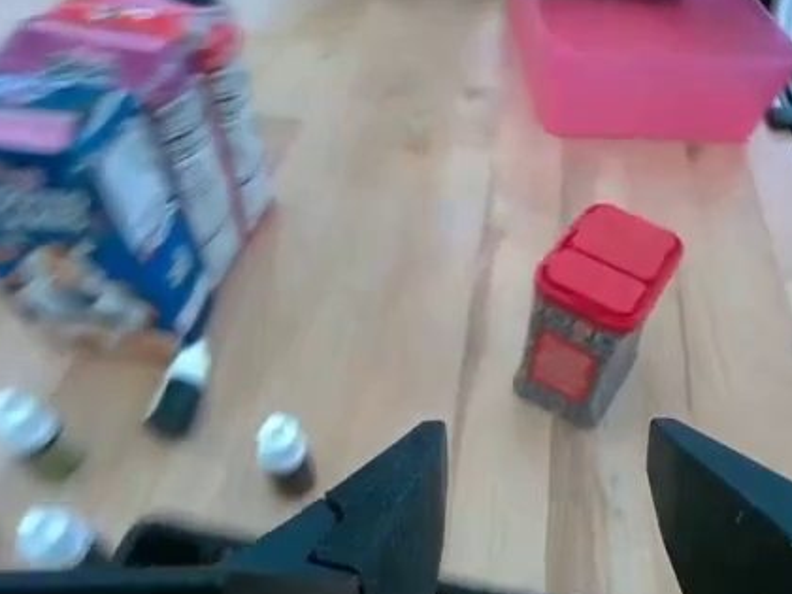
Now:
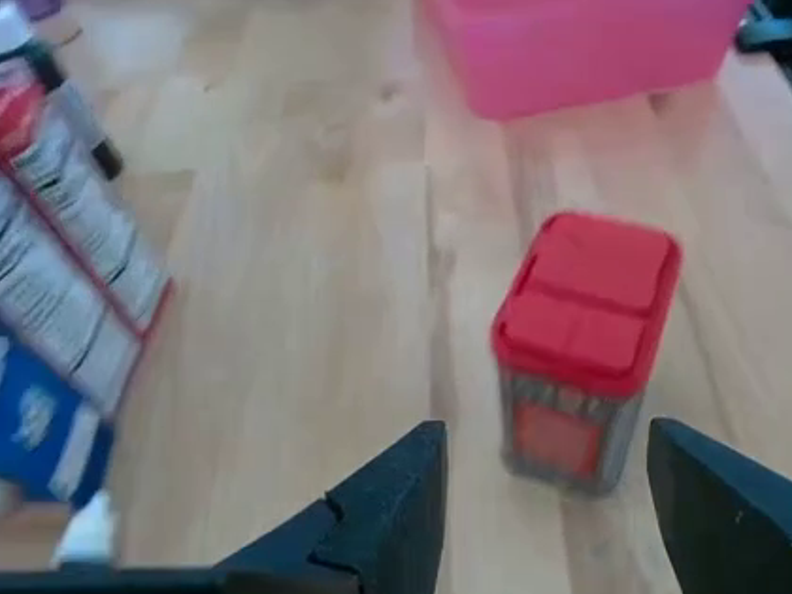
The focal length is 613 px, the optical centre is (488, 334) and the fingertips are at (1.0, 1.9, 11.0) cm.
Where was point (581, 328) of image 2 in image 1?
[600, 281]
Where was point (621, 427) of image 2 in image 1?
[613, 363]
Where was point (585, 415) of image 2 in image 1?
[589, 345]
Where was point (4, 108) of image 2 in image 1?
[222, 36]
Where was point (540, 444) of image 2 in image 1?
[549, 369]
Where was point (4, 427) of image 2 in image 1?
[163, 265]
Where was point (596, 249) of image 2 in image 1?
[622, 233]
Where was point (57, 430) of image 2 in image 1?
[188, 282]
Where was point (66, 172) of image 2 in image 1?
[238, 94]
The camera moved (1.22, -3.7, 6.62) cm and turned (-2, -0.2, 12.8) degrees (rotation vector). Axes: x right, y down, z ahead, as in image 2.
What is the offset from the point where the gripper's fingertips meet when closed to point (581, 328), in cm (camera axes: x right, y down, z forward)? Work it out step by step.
Match in image 1: (600, 281)
Lens distortion: small
With the camera's turn undone = (600, 281) rotated by (2, 0.2, -12.8) degrees = (586, 236)
Shift in y = 236 - 328 = -92 px
Pixels from centre = 236 - 334 = -98 px
Depth = (focal length × move down - pixels from centre × move ahead) / shift = (613 × (-3.7) - (-98) × 6.62) / (-92) = (-2268.1 - (-648.76)) / (-92) = -1619.34 / (-92) = 17.6 cm
Right of the camera = (x - centre x) × depth / focal length = (581 - 488) × 17.6 / 613 = 2.7 cm
Down from the camera = (y - centre y) × depth / focal length = (328 - 334) × 17.6 / 613 = -0.2 cm
From the fingertips = (right, down, depth) - fingertips = (2.7, -0.2, 17.6) - (1.0, 1.9, 11.0) = (1.7, -2.1, 6.6) cm
Between the fingers? no
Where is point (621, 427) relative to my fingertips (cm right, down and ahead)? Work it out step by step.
Match in image 1: (613, 363)
Lens distortion: small
With the camera's turn undone = (613, 363) rotated by (2, 0.2, -12.8) degrees = (616, 313)
Shift in y = 313 - 427 = -114 px
Pixels from centre = 313 - 334 = -21 px
Depth = (focal length × move down - pixels from centre × move ahead) / shift = (613 × (-3.7) - (-21) × 6.62) / (-114) = (-2268.1 - (-139.02)) / (-114) = -2129.08 / (-114) = 18.7 cm
Right of the camera = (x - centre x) × depth / focal length = (621 - 488) × 18.7 / 613 = 4.1 cm
Down from the camera = (y - centre y) × depth / focal length = (427 - 334) × 18.7 / 613 = 2.8 cm
From the fingertips = (right, down, depth) - fingertips = (4.1, 2.8, 18.7) - (1.0, 1.9, 11.0) = (3.1, 0.9, 7.7) cm
Between the fingers? no
